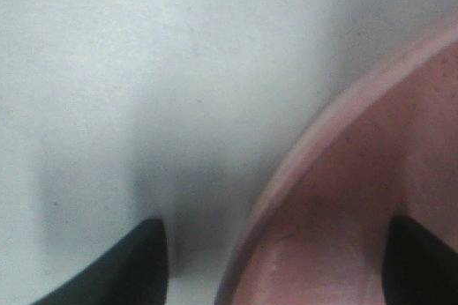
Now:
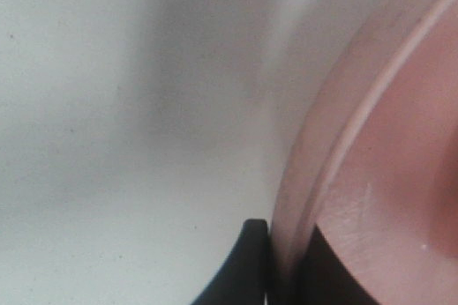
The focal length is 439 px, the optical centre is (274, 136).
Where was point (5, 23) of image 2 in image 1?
[48, 203]
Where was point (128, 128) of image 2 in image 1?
[193, 294]
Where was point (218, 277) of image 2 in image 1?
on the gripper
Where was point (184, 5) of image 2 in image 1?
[245, 153]
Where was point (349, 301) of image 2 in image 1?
on the gripper
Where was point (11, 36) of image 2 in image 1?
[56, 215]
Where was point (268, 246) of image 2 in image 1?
on the gripper
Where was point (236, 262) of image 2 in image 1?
on the gripper
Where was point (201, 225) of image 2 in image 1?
out of view
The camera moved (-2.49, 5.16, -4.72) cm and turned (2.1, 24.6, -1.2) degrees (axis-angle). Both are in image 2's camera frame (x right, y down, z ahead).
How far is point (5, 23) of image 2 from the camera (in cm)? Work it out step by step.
In image 1: (48, 203)
Lens distortion: small
With the camera's turn undone = (48, 203) rotated by (-2.1, -24.6, 1.2) degrees = (-291, 244)
Disparity in x = -291 − 5 = -296 px
Pixels from centre = -291 − 274 = -565 px
Depth = (focal length × move right − pixels from centre × move ahead) / disparity = (439 × (-2.49) − (-565) × (-4.72)) / (-296) = (-1093.11 − 2666.8) / (-296) = -3759.91 / (-296) = 12.7 cm
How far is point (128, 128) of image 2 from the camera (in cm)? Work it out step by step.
In image 1: (193, 294)
Lens distortion: small
With the camera's turn undone = (193, 294) rotated by (-2.1, -24.6, 1.2) degrees = (-42, 343)
Disparity in y = 343 − 128 = 215 px
Pixels from centre = 343 − 136 = 207 px
Depth = (focal length × move down − pixels from centre × move ahead) / disparity = (439 × 5.16 − 207 × (-4.72)) / 215 = (2265.24 − (-977.04)) / 215 = 3242.28 / 215 = 15.1 cm
